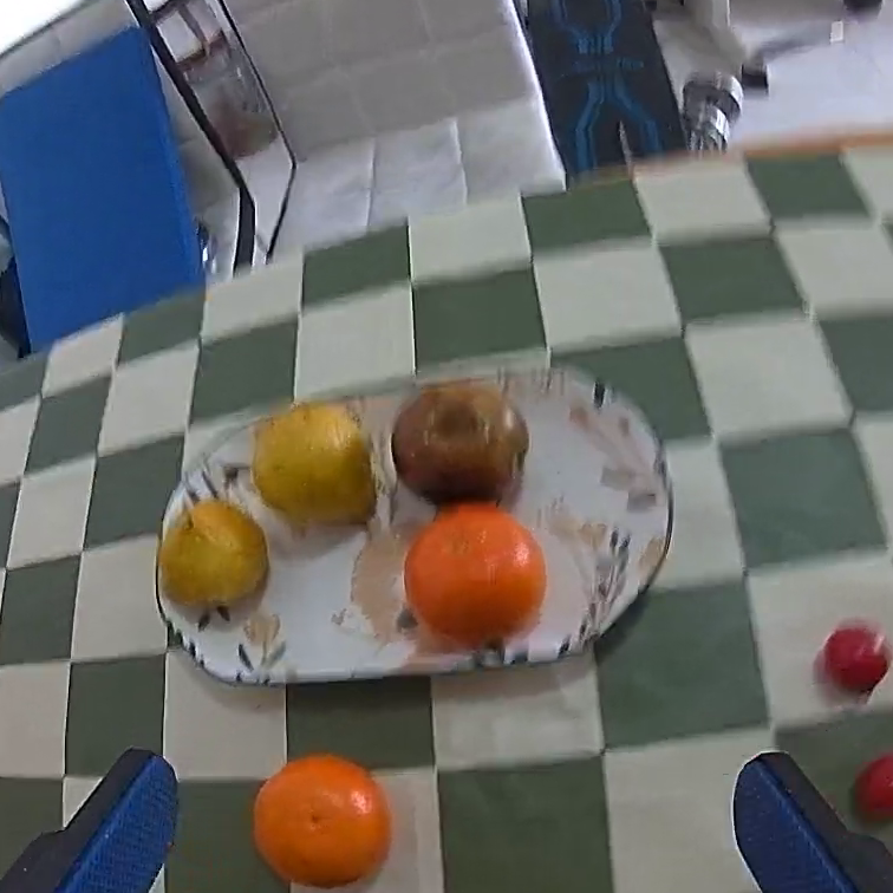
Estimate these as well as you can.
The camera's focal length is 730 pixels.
Would a 50 millimeters gap between the fingers be too small for the brown apple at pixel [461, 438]? Reply YES or NO.
YES

Relative position in the image: is the brown apple right or left of the orange at pixel [324, 816]?
right

With respect to the picture, does the floral oval plate at pixel [330, 613] head down or up to reach the orange at pixel [324, 816]?
down

